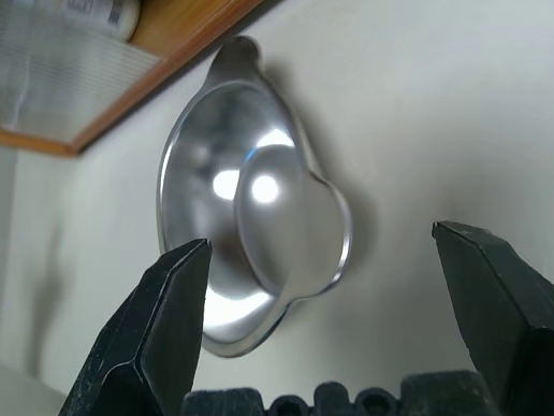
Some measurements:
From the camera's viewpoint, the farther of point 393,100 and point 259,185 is point 259,185.
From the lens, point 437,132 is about 164 mm away.
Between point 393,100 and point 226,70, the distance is 90 mm.
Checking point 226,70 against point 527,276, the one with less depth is point 527,276.
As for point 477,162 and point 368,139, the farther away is point 368,139.
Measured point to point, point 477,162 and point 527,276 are 85 mm apart.
